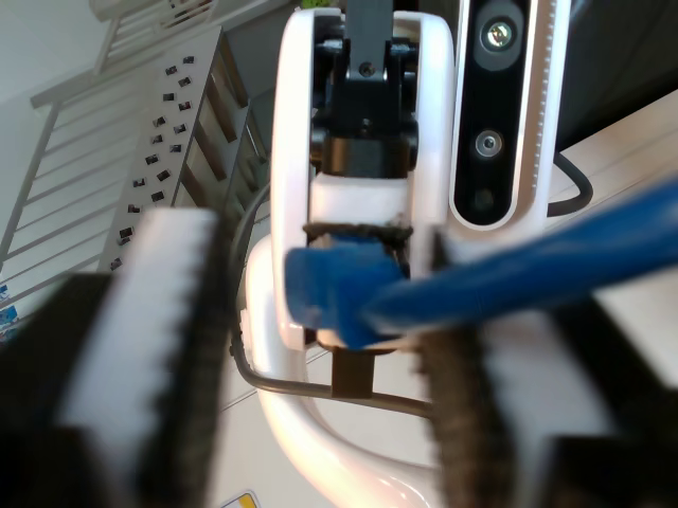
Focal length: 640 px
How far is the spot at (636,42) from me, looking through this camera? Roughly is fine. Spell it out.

one hundred thirty-four centimetres

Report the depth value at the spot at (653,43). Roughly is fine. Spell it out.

one hundred forty centimetres

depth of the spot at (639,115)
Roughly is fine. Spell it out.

one hundred eighty centimetres

